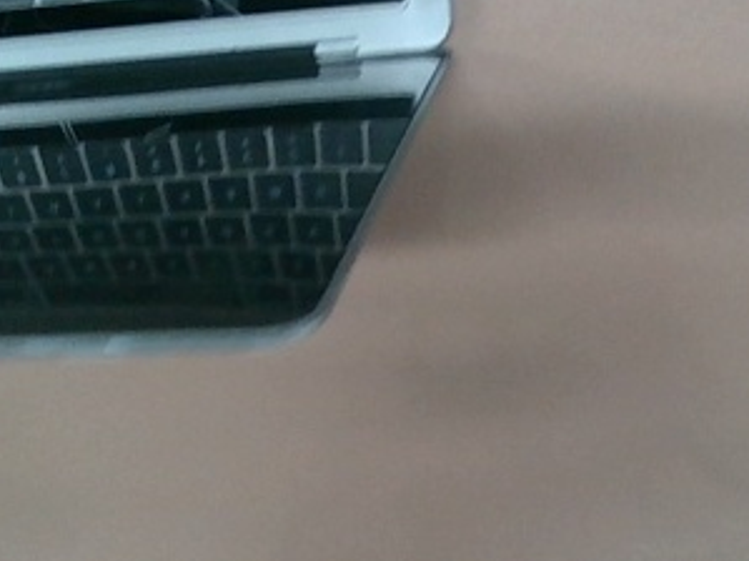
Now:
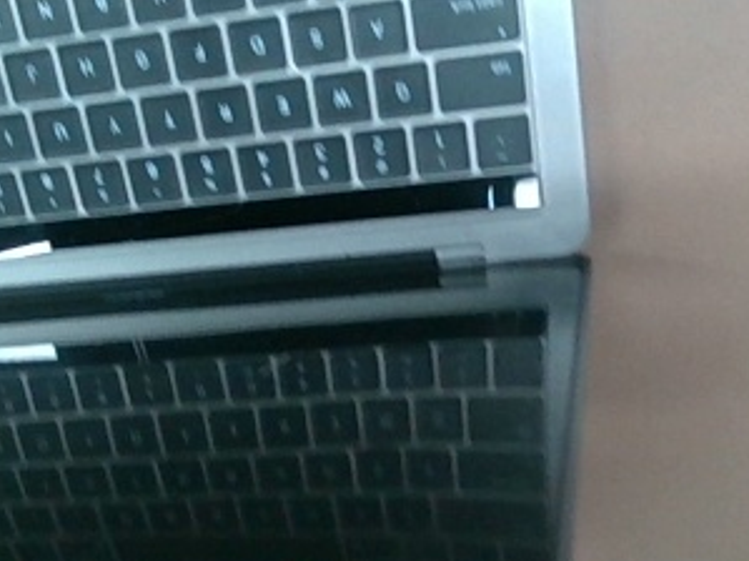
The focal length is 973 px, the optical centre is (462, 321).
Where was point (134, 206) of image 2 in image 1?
[38, 0]
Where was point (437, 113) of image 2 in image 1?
out of view
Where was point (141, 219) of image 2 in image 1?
[47, 12]
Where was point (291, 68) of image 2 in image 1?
out of view
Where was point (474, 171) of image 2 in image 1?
out of view
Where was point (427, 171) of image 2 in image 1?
out of view
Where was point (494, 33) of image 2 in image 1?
out of view
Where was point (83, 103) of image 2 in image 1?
out of view
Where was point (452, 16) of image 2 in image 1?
out of view
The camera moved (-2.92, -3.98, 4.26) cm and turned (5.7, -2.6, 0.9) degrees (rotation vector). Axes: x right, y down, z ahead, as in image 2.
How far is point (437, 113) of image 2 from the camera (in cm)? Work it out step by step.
Same point in image 1: out of view, so can't triangulate
Estimated depth ~ 29.2 cm
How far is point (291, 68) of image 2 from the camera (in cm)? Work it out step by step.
Same point in image 1: out of view, so can't triangulate
Estimated depth ~ 29.3 cm
